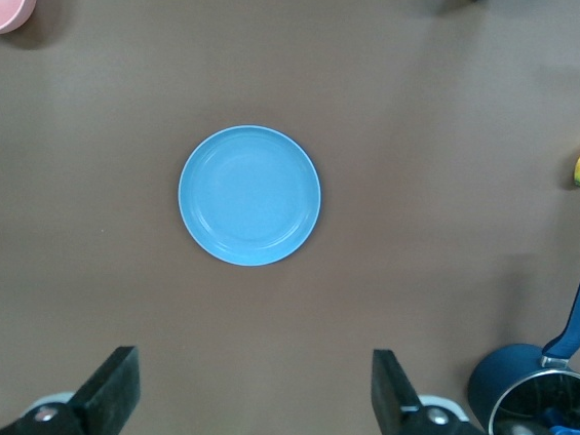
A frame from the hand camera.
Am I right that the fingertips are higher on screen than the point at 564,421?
yes
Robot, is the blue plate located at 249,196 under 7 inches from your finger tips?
no
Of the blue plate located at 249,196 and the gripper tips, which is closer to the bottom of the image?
the gripper tips
